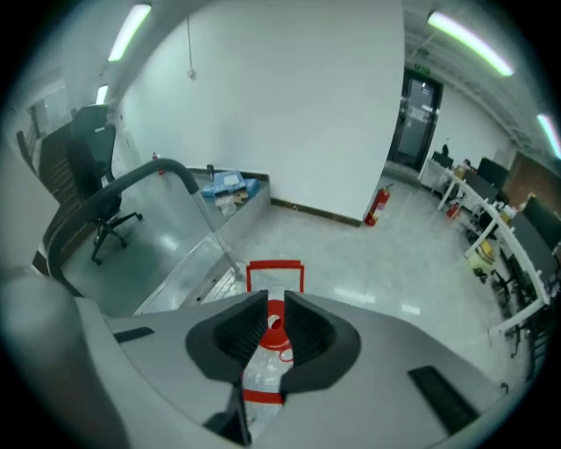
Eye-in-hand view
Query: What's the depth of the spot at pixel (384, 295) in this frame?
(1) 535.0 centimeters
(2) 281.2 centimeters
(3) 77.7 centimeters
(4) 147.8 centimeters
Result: 3
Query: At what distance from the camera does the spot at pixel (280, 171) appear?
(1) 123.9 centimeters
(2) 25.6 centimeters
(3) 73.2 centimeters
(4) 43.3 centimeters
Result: 1
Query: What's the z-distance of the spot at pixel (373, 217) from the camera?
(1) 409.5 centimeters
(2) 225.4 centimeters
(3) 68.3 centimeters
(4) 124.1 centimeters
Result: 4
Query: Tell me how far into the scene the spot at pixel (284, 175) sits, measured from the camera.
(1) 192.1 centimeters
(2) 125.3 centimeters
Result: 2
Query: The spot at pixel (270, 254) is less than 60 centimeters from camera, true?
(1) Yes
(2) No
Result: 2
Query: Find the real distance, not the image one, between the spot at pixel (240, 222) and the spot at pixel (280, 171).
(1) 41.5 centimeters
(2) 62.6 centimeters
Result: 2
